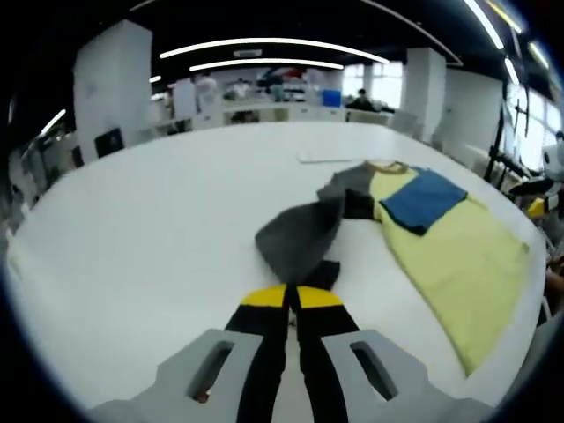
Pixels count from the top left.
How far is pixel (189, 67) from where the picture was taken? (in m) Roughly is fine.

4.06

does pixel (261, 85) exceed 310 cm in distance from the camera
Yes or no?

yes

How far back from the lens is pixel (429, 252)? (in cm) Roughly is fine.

18

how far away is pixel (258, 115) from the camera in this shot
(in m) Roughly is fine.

4.34

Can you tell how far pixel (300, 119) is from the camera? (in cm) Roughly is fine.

214

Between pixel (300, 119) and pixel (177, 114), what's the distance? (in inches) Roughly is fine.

60

